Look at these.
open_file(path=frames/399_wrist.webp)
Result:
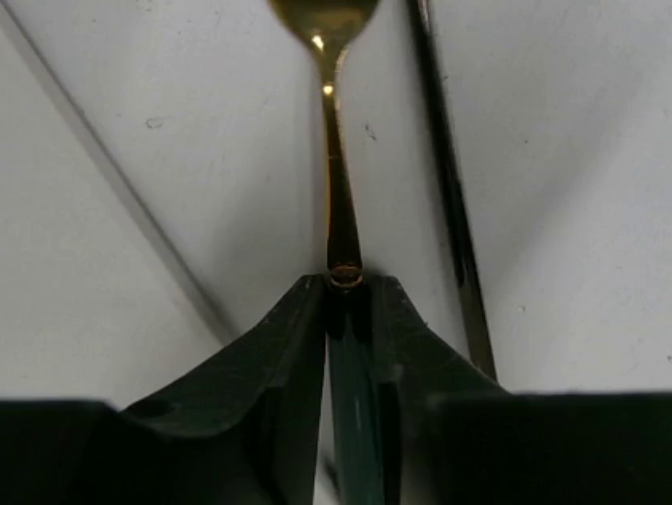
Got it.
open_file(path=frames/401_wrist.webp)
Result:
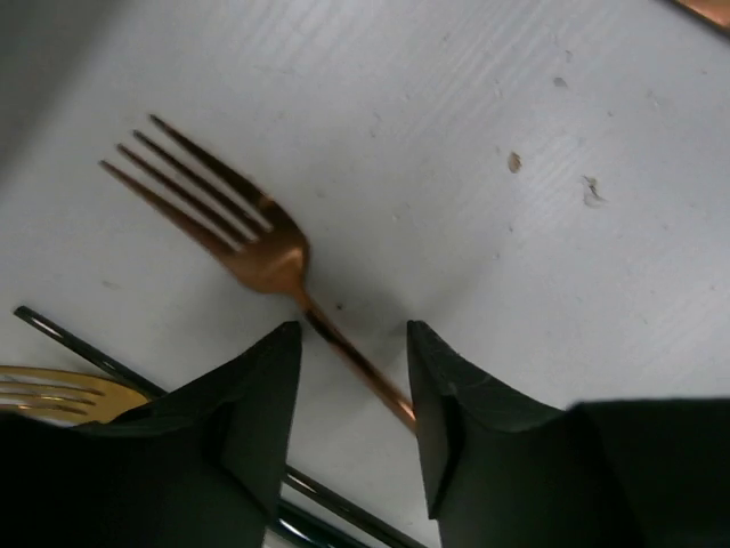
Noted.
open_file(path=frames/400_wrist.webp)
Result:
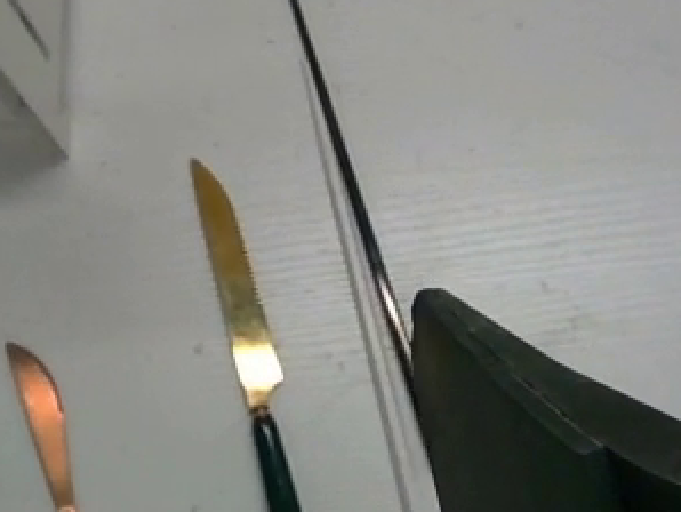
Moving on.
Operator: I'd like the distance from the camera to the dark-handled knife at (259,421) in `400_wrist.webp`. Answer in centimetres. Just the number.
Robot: 37
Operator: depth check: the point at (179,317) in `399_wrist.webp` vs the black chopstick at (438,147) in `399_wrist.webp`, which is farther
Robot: point at (179,317) in `399_wrist.webp`
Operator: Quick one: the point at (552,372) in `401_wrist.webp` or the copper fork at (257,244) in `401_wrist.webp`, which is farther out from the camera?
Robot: point at (552,372) in `401_wrist.webp`
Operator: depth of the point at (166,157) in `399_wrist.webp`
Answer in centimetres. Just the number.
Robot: 14
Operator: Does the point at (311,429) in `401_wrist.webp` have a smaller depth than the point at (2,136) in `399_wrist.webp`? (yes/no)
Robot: No
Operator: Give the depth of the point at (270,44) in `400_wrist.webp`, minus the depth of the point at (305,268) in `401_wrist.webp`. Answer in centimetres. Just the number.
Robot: 27
